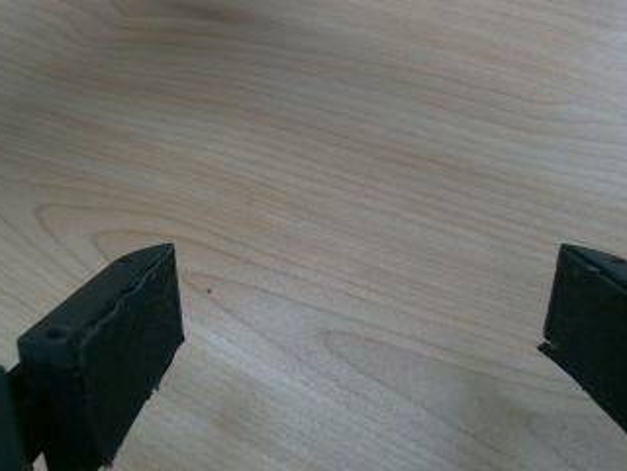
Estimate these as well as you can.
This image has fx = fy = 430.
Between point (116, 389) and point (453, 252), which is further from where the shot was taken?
Comparing point (116, 389) and point (453, 252), the more distant object is point (453, 252).
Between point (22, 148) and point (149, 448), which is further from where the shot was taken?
Comparing point (22, 148) and point (149, 448), the more distant object is point (22, 148).
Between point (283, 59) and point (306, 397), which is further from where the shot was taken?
Comparing point (283, 59) and point (306, 397), the more distant object is point (283, 59).
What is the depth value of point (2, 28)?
From the lens, point (2, 28) is about 223 millimeters away.
